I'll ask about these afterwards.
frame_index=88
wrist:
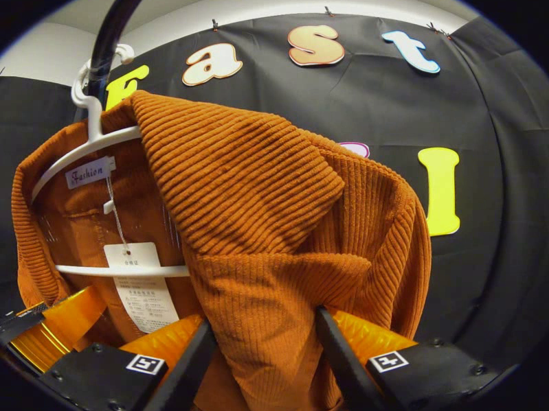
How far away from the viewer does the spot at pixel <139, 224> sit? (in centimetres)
11.5
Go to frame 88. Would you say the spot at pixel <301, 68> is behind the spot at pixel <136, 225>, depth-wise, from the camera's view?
yep
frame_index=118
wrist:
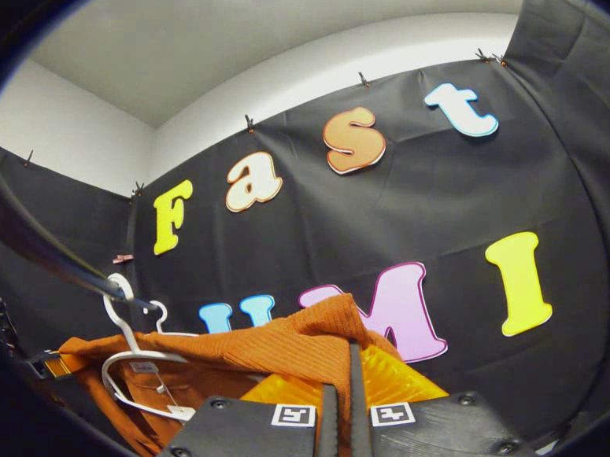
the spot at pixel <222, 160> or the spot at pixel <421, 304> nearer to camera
spot at pixel <421, 304>
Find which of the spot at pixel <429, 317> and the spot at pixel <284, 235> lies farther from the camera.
spot at pixel <284, 235>
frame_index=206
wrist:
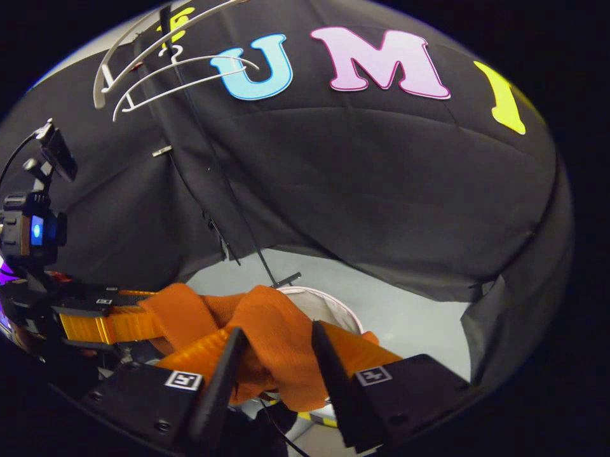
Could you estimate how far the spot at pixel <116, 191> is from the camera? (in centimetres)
70.9
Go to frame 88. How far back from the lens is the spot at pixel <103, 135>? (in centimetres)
9.3
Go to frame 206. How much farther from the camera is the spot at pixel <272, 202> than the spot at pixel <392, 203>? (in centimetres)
27.4
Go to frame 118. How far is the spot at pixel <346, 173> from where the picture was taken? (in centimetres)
72.3
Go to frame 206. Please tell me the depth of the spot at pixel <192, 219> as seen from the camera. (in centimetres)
111.7
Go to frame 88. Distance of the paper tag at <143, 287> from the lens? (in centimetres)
12.4
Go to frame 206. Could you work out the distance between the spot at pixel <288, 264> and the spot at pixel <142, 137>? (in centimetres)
125.1
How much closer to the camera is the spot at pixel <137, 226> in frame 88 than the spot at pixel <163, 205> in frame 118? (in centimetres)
91.9
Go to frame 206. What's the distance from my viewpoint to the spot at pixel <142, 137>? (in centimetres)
67.0
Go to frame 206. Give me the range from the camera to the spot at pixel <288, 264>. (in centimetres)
133.6
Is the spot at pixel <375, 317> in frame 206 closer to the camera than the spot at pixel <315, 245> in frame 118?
nope
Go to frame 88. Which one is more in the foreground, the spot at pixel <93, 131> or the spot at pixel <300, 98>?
spot at pixel <93, 131>
